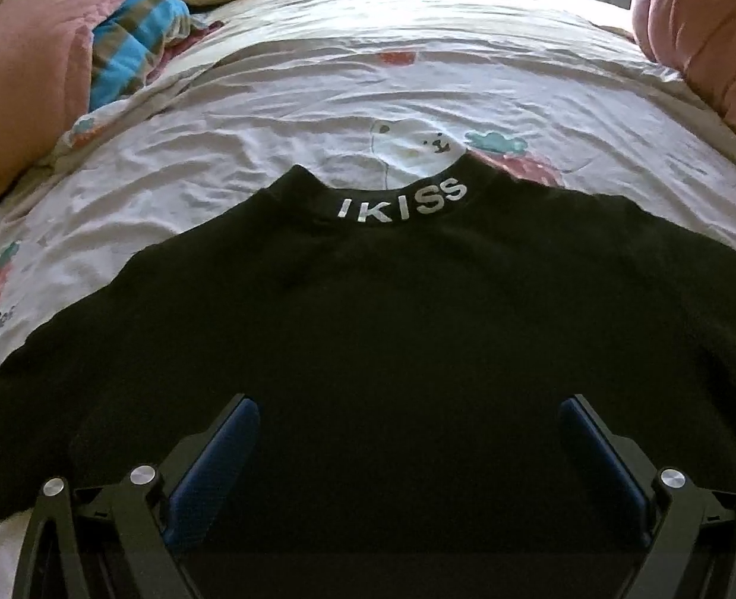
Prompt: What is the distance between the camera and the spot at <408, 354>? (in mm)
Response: Looks like 175 mm.

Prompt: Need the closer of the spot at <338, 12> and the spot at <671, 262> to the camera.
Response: The spot at <671, 262>, it seems.

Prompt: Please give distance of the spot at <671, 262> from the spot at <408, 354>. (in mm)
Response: 199 mm

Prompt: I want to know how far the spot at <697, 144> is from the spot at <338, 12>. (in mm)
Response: Around 780 mm.

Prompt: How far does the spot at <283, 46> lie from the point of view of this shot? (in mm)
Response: Estimated at 435 mm.

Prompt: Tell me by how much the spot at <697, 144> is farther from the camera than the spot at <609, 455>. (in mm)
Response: It's 215 mm farther away.

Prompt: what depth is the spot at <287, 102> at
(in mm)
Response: Close to 350 mm.

